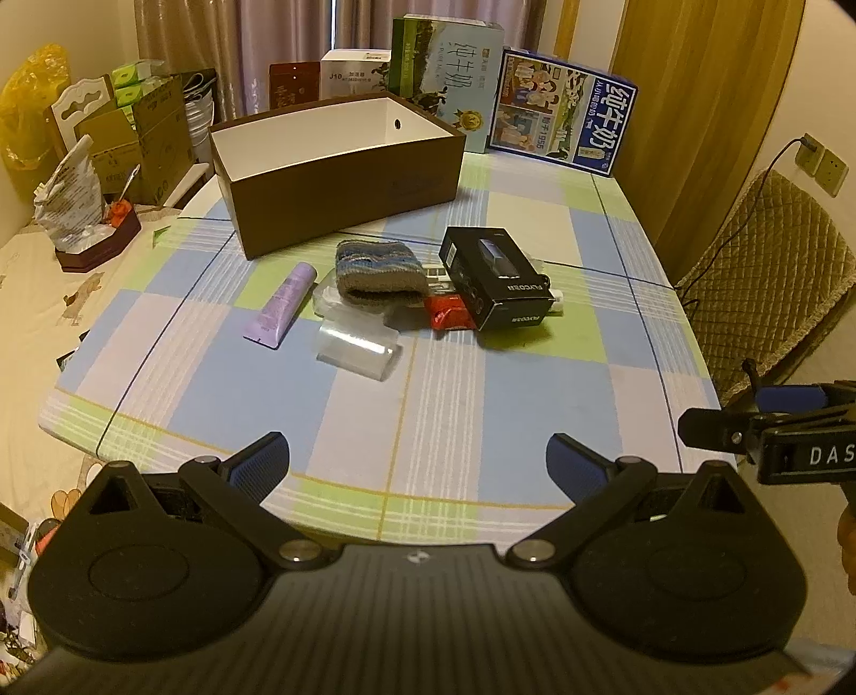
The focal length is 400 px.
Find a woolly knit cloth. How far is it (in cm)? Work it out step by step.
Position in the image: (375, 273)
Edge pixels: (336, 273), (424, 273)
Span in pixels = 424 − 336 = 88 px
Actual span ≈ 9.0 cm
Depth = focal length × actual span ÷ span in pixels = 400 × 9.0 ÷ 88 = 40.9 cm
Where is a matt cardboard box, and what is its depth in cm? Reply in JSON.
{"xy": [444, 63], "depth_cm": 60.7}
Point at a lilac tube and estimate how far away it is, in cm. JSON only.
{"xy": [268, 326], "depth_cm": 40.9}
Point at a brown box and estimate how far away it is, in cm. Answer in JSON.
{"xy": [304, 172], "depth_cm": 44.1}
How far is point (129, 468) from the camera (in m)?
0.076
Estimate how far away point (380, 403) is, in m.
0.372
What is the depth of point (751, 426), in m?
0.121
